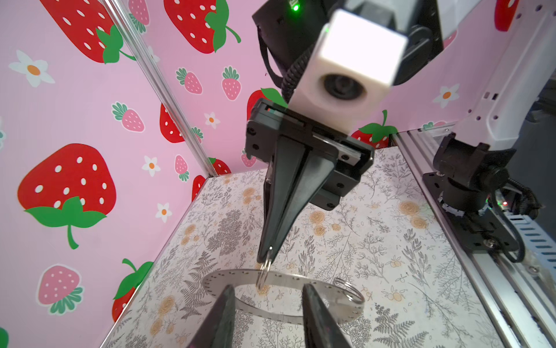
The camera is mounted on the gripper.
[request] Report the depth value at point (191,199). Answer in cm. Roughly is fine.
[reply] 78 cm
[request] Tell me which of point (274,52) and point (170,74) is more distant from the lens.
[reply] point (170,74)
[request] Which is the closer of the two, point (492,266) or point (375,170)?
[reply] point (492,266)
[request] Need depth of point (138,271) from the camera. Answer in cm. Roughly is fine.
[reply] 56 cm
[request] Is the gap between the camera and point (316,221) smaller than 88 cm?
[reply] yes
